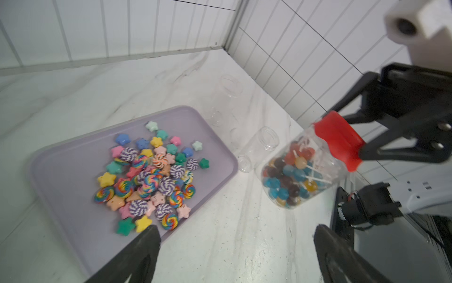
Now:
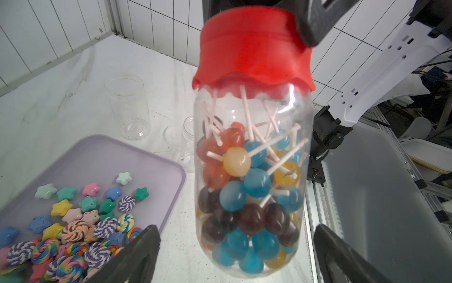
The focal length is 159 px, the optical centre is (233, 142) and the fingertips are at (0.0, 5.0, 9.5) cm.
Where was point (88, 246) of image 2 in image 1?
[162, 176]
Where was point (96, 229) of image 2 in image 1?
[172, 168]
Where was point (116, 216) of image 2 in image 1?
[184, 168]
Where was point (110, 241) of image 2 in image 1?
[177, 181]
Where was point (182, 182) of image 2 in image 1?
[232, 174]
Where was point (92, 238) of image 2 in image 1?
[167, 173]
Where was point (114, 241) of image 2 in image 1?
[179, 184]
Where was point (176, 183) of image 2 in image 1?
[228, 171]
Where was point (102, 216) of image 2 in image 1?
[176, 162]
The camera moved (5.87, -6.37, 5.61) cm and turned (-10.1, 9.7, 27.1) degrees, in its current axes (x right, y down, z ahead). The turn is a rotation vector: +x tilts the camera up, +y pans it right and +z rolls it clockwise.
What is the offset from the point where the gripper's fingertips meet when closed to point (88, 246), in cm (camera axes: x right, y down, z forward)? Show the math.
In image 1: (162, 176)
Lens distortion: small
Without the rotation = (162, 176) rotated by (10.1, -9.7, -27.1) degrees = (150, 186)
Parallax in x = 150 - 88 = 62 px
Pixels from centre = 150 - 233 = -83 px
Depth = (focal length · move right - pixels from centre · move ahead) / parallax = (159 · 5.87 - (-83) · 5.61) / 62 = (933.33 - (-465.63)) / 62 = 1398.96 / 62 = 22.6 cm
Right of the camera ≈ -20.7 cm
Down from the camera ≈ 13.8 cm
From the fingertips = (right, down, depth) - fingertips = (-20.7, 13.8, 22.6) - (0.0, 5.0, 9.5) = (-20.7, 8.8, 13.1) cm
Between the fingers? no
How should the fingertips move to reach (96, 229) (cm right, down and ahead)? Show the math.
In image 1: (172, 168)
Lens distortion: small
Without the rotation = (172, 168) rotated by (10.1, -9.7, -27.1) degrees = (156, 174)
Parallax in x = 156 - 96 = 60 px
Pixels from centre = 156 - 233 = -77 px
Depth = (focal length · move right - pixels from centre · move ahead) / parallax = (159 · 5.87 - (-77) · 5.61) / 60 = (933.33 - (-431.97)) / 60 = 1365.3 / 60 = 22.8 cm
Right of the camera ≈ -19.8 cm
Down from the camera ≈ 11.8 cm
From the fingertips = (right, down, depth) - fingertips = (-19.8, 11.8, 22.8) - (0.0, 5.0, 9.5) = (-19.8, 6.8, 13.3) cm
Between the fingers? no
